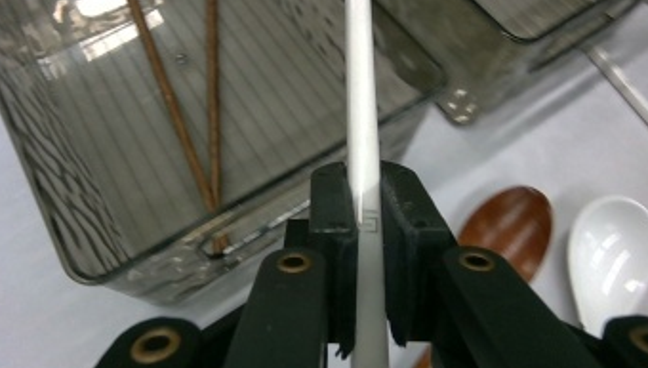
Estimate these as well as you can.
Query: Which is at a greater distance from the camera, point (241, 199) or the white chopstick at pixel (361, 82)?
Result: point (241, 199)
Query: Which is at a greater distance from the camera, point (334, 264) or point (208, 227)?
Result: point (208, 227)
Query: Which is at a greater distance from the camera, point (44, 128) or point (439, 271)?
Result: point (44, 128)
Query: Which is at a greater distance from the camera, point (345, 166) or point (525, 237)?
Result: point (525, 237)
